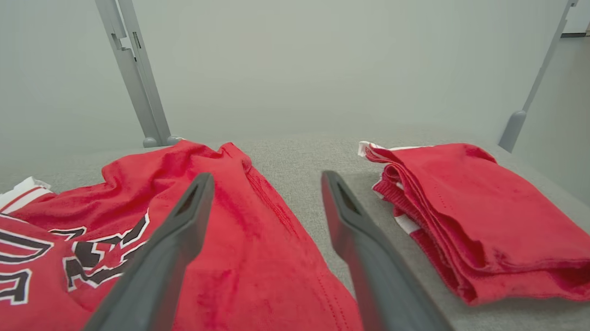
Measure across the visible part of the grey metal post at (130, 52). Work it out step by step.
Physical size ~ 7.7 cm
Opposite edges: (115, 57), (145, 48)
Apparent size = sqrt((145 - 115)**2 + (57 - 48)**2) = 31 px
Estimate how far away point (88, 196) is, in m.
0.281
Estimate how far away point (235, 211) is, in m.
0.259
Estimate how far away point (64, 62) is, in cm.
63.6
